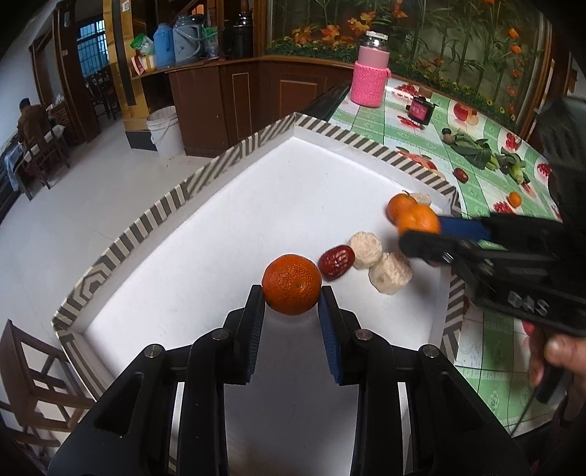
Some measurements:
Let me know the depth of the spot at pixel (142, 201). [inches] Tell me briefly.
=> Maybe 50.3 inches.
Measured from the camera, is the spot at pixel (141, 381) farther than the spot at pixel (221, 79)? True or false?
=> False.
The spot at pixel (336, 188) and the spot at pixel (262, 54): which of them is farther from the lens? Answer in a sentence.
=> It's the spot at pixel (262, 54).
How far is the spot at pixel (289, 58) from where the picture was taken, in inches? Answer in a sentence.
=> The camera is 39.1 inches from the spot at pixel (289, 58).
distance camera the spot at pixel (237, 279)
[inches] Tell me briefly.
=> Roughly 6.2 inches from the viewpoint.
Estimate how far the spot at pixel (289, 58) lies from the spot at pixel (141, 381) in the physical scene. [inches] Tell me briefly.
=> Looks like 56.8 inches.
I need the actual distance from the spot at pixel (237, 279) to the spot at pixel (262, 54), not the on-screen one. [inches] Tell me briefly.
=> roughly 57.1 inches
